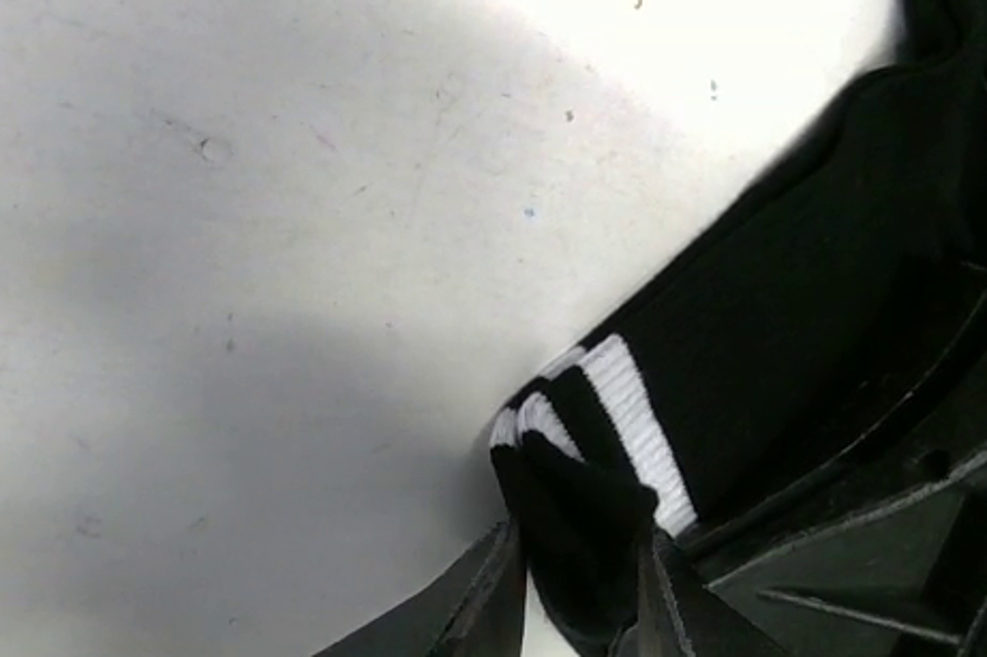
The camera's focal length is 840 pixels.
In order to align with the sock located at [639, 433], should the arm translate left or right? Right.
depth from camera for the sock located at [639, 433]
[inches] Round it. 7 inches.
